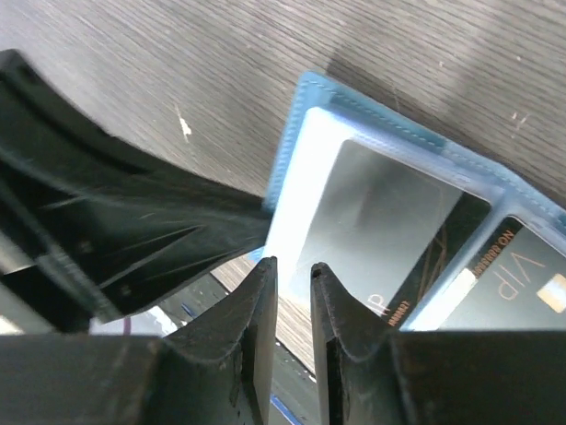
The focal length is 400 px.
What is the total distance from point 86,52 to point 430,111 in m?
0.263

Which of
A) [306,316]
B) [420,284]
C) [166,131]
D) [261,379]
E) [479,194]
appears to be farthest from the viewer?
[166,131]

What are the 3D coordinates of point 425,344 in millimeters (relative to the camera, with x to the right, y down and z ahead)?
(12, 11, 33)

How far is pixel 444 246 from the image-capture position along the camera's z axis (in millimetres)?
134

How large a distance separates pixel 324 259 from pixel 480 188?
0.222ft

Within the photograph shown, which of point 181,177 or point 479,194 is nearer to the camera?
point 479,194

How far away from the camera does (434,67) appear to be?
0.432 ft

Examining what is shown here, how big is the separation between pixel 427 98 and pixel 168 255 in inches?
4.78

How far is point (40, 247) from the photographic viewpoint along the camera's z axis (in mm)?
134

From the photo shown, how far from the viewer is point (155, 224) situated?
16.2 cm

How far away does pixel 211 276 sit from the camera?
0.296m

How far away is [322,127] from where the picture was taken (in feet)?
0.445

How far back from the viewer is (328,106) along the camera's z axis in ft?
0.462

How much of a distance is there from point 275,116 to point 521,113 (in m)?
0.106

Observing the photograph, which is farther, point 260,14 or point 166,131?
point 166,131

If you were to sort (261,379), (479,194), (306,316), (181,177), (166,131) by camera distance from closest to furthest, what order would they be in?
(261,379) → (479,194) → (181,177) → (306,316) → (166,131)

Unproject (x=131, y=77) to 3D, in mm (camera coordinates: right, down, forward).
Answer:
(-100, -89, 268)

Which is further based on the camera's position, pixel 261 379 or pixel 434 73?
pixel 434 73

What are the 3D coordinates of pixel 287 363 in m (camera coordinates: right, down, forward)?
(0.003, 0.103, 0.270)

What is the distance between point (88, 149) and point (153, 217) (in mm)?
33

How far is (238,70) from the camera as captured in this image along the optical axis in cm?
19.6

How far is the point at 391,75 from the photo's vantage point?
5.63 inches

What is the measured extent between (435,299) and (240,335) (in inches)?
3.61
